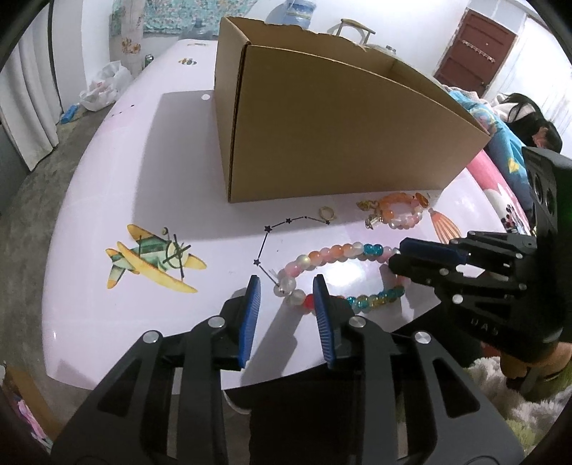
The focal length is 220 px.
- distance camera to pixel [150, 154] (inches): 7
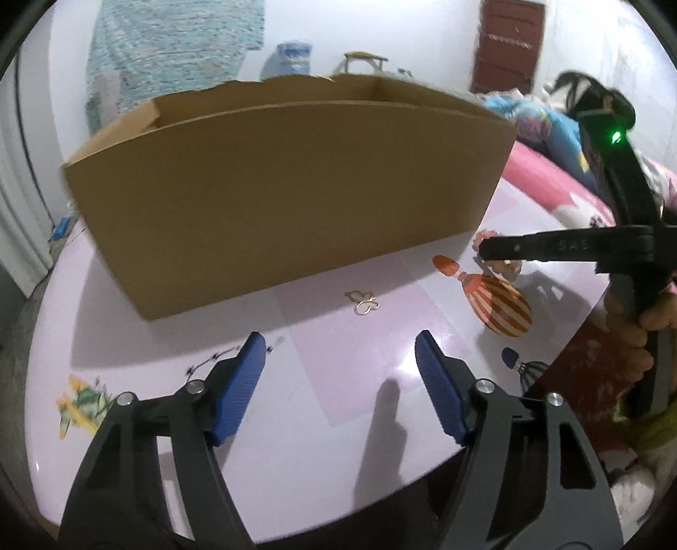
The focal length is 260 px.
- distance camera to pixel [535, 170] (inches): 12
